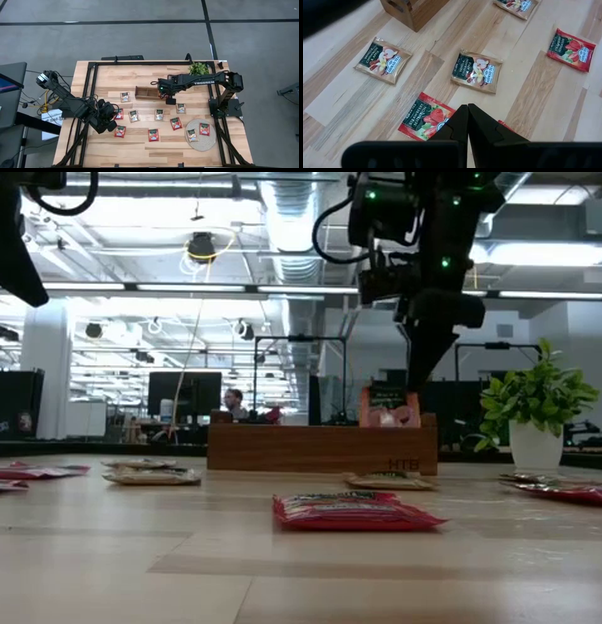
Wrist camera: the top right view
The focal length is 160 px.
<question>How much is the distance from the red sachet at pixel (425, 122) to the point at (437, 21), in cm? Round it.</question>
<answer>approx. 18 cm</answer>
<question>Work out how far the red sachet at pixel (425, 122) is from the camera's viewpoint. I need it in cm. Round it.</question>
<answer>approx. 23 cm</answer>
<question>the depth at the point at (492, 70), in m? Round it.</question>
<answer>approx. 0.26 m</answer>
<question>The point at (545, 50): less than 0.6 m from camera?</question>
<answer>yep</answer>
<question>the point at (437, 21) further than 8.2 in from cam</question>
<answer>yep</answer>
